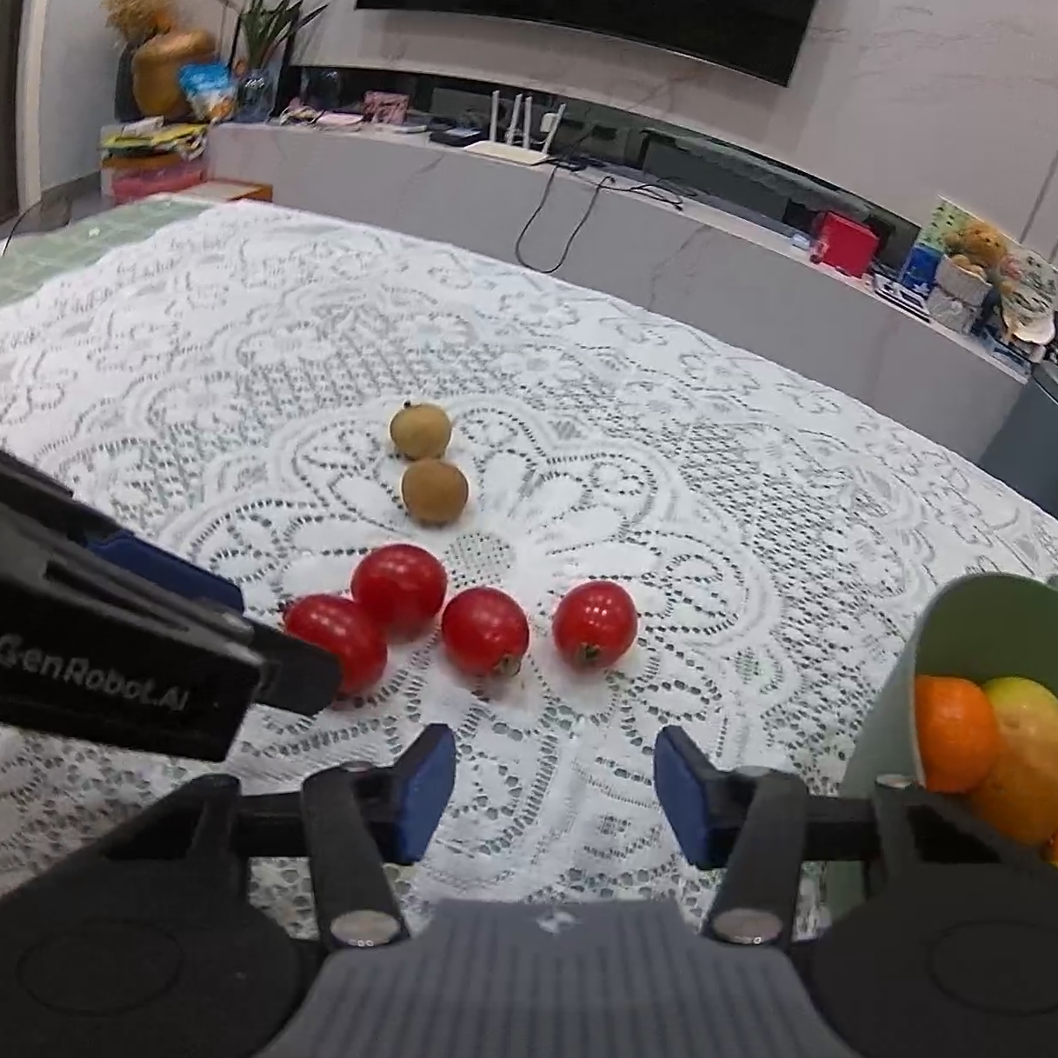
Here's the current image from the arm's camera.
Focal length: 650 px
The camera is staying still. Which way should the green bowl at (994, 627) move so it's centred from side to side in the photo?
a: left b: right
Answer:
a: left
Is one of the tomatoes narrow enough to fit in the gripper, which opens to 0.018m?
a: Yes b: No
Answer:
b: No
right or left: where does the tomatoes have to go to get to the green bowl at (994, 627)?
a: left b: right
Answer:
b: right
